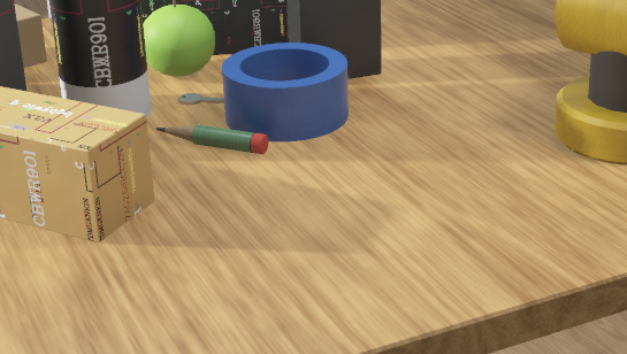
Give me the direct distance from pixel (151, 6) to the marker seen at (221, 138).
approx. 24.1 cm

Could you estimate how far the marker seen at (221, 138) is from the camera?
approx. 97.6 cm

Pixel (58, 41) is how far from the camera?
approx. 100.8 cm

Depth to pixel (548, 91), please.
approx. 107.2 cm

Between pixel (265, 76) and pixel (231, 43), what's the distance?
approx. 13.0 cm

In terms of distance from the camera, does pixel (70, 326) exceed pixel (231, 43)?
nope

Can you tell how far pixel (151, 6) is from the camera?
approx. 115.9 cm

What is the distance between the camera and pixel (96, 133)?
approx. 84.3 cm

